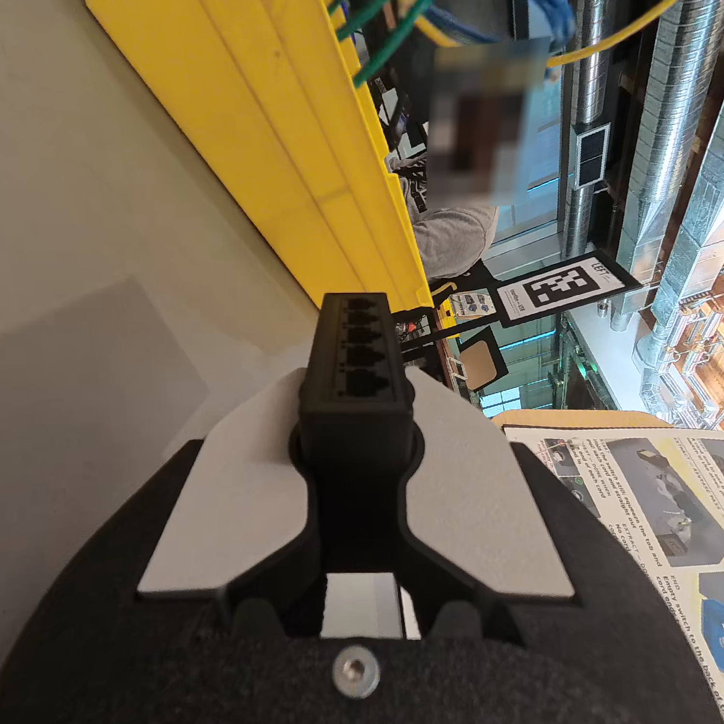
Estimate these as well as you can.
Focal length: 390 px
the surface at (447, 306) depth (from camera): 130.9 inches
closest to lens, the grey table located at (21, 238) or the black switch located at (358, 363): the black switch
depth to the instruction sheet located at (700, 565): 12.7 inches
